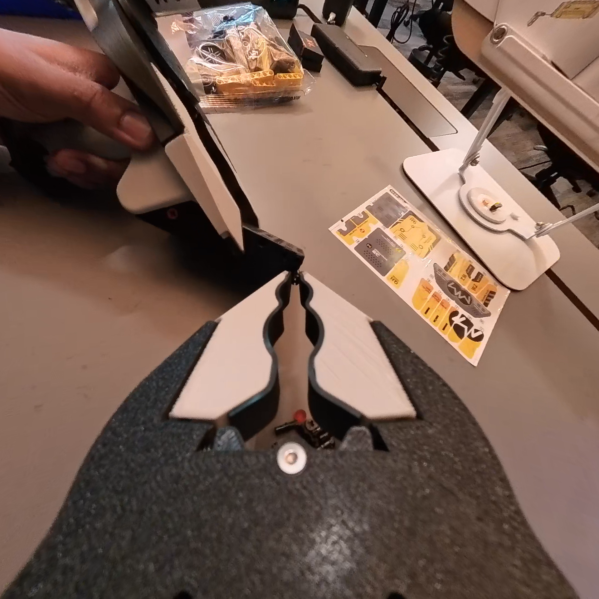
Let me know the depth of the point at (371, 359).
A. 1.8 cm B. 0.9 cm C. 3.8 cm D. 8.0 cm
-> D
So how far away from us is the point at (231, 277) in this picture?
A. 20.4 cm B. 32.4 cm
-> A
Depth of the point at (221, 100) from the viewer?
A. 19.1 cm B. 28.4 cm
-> B
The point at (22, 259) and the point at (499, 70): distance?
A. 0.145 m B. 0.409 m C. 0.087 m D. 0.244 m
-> B
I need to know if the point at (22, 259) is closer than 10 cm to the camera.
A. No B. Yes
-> A
